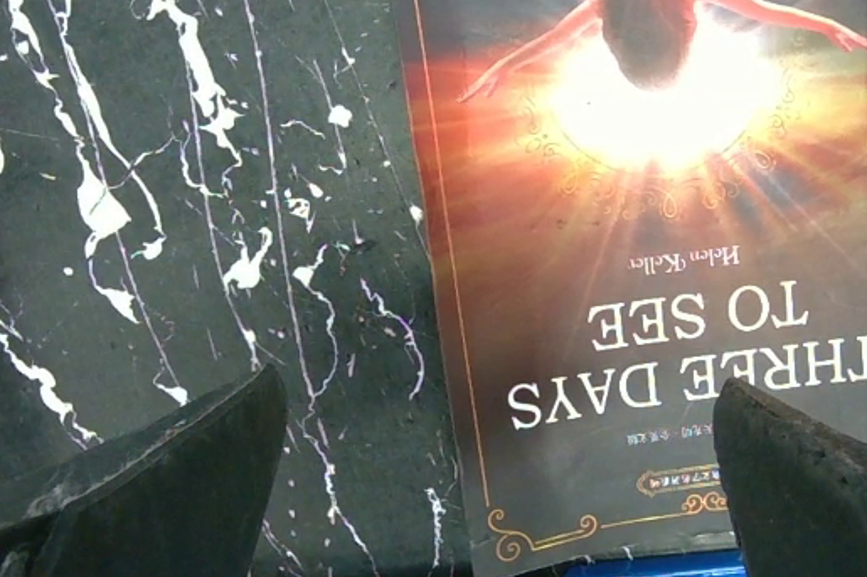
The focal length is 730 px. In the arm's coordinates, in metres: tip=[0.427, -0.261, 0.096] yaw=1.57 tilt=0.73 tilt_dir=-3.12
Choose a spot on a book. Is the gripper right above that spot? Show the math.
Book: pixel (664, 54)
Spot straight below the gripper: (501, 329)
Gap right in the image ≈ 0.044 m
Gap up in the image ≈ 0.076 m
Image right, in the arm's axes = (cos(yaw), sin(yaw)) = (cos(1.57), sin(1.57)) = (0.001, 1.000)
Image up, in the arm's axes = (-sin(yaw), cos(yaw)) = (-1.000, 0.001)
Move = gap right · image right + gap up · image up = 0.044 · (0.001, 1.000) + 0.076 · (-1.000, 0.001) = (-0.076, 0.044) m
New position = tip + move = (0.427, -0.261) + (-0.076, 0.044) = (0.351, -0.217) m
Distance to move = √((-0.076)² + 0.044²) = 0.088 m
Lined up (within 0.02 m)? 0.088 ≥ 0.02, so no
